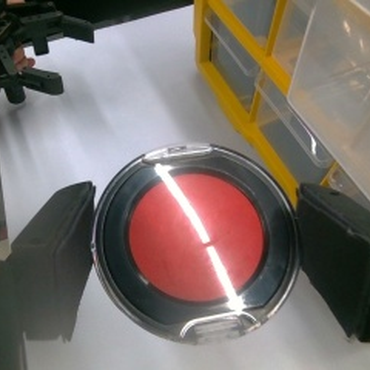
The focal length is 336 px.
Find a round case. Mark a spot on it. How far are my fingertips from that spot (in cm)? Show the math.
Where the fingertips would meet: pixel (190, 204), depth ~ 11.2 cm
Round case: pixel (196, 241), depth ~ 9.5 cm
Ahead = object depth - fingertip depth = 9.5 - 11.2 = -1.7 cm
Right of the fingertips ~ 0.0 cm
Down from the fingertips ~ 1.0 cm
Total distance = sqrt(ahead**2 + right**2 + down**2) = sqrt((-1.7)**2 + 0.0**2 + 1.0**2) = 2.0 cm
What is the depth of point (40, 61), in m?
0.507
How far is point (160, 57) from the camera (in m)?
0.502
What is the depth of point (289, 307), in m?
0.315
